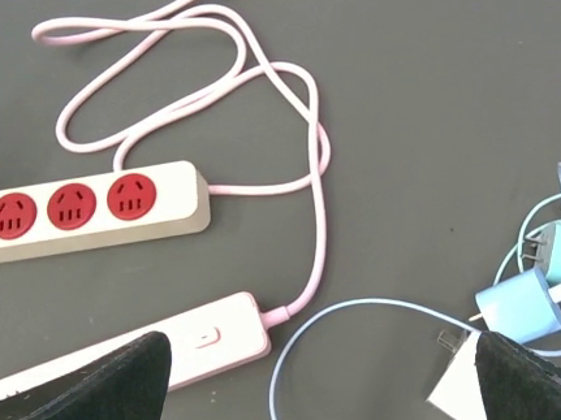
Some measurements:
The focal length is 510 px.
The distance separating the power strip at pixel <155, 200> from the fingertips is 26 cm.
